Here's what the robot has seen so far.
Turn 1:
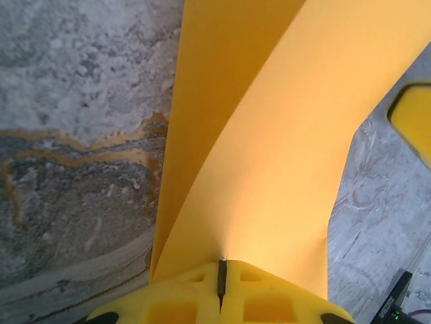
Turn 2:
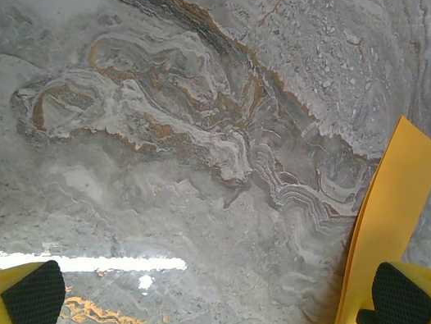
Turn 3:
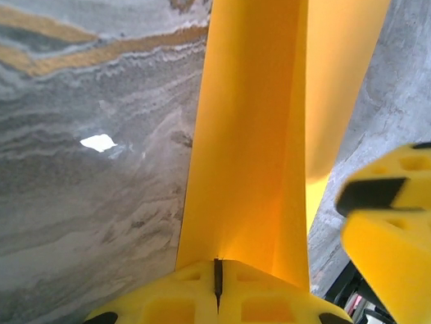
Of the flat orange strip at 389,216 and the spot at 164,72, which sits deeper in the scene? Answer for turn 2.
flat orange strip at 389,216
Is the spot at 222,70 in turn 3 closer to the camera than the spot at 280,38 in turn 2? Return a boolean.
True
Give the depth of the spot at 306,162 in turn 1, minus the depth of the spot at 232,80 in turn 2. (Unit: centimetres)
-2.9
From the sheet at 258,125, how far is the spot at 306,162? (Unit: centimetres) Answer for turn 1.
3.7
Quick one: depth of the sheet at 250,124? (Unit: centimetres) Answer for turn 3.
7.8
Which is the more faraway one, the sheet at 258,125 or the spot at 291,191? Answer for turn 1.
spot at 291,191
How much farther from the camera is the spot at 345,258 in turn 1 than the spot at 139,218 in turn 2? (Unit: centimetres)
6.4
